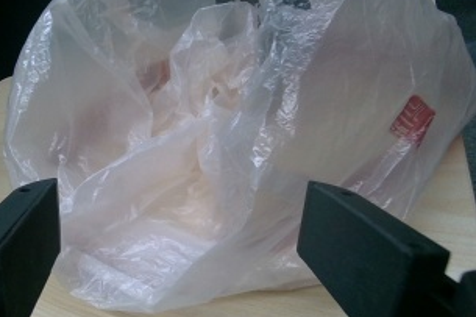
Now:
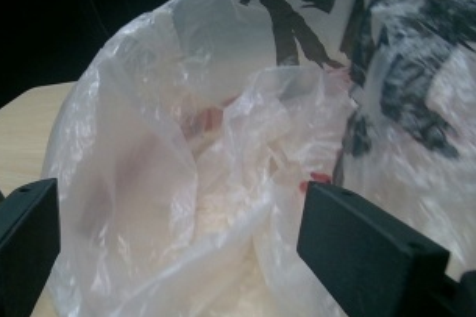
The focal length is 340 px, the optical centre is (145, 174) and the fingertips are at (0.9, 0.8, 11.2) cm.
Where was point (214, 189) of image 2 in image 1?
[168, 125]
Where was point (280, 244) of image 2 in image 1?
[213, 140]
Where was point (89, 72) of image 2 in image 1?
[42, 18]
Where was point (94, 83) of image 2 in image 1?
[48, 24]
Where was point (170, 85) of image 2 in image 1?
[122, 33]
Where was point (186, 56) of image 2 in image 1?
[135, 8]
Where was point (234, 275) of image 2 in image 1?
[182, 179]
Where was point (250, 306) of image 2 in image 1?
[196, 202]
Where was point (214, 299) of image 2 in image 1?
[163, 194]
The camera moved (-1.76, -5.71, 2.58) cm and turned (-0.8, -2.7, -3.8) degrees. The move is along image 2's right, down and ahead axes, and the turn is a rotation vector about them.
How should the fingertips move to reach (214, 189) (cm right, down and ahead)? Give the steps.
In image 1: (168, 125)
Lens distortion: small
Corrected for the turn = (168, 125) rotated by (0.8, 2.7, 3.8) degrees = (188, 122)
Disparity in y = 122 − 189 = -67 px
Pixels from centre = 122 − 174 = -52 px
Depth = (focal length × move down − pixels from centre × move ahead) / disparity = (340 × (-5.71) − (-52) × 2.58) / (-67) = (-1941.4 − (-134.16)) / (-67) = -1807.24 / (-67) = 27.0 cm
Right of the camera = (x − centre x) × depth / focal length = (214 − 145) × 27.0 / 340 = 5.5 cm
Down from the camera = (y − centre y) × depth / focal length = (189 − 174) × 27.0 / 340 = 1.2 cm
From the fingertips = (right, down, depth) − fingertips = (5.5, 1.2, 27.0) − (0.9, 0.8, 11.2) = (4.6, 0.4, 15.8) cm
Between the fingers? no
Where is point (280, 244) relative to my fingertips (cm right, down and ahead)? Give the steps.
In image 1: (213, 140)
Lens distortion: small
Corrected for the turn = (213, 140) rotated by (0.8, 2.7, 3.8) degrees = (232, 140)
Disparity in y = 140 − 244 = -104 px
Pixels from centre = 140 − 174 = -34 px
Depth = (focal length × move down − pixels from centre × move ahead) / disparity = (340 × (-5.71) − (-34) × 2.58) / (-104) = (-1941.4 − (-87.72)) / (-104) = -1853.68 / (-104) = 17.8 cm
Right of the camera = (x − centre x) × depth / focal length = (280 − 145) × 17.8 / 340 = 7.1 cm
Down from the camera = (y − centre y) × depth / focal length = (244 − 174) × 17.8 / 340 = 3.7 cm
From the fingertips = (right, down, depth) − fingertips = (7.1, 3.7, 17.8) − (0.9, 0.8, 11.2) = (6.2, 2.9, 6.6) cm
Between the fingers? no
